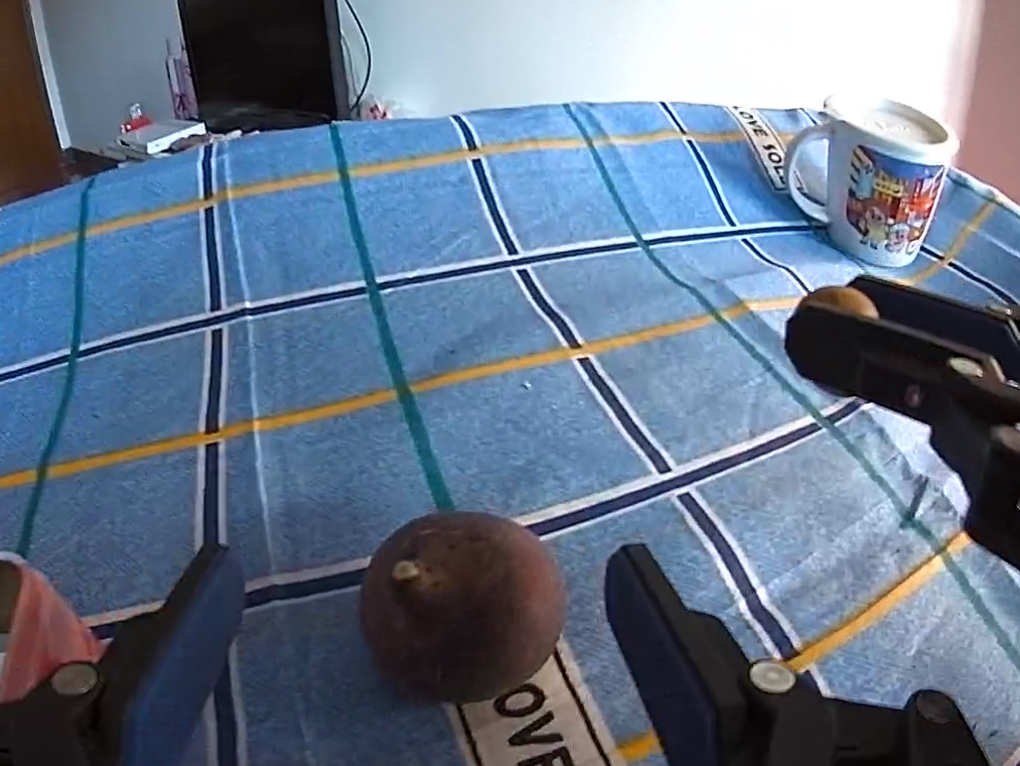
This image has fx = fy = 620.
1. Horizontally in the photo, is the path from the dark purple fruit near (460, 605) to the pink tin near (22, 613) to the right or to the left?
Left.
2. Is the dark purple fruit near (460, 605) narrow enough to fit in the gripper, which opens to 10 centimeters? Write 1 for yes and 0 for no.
1
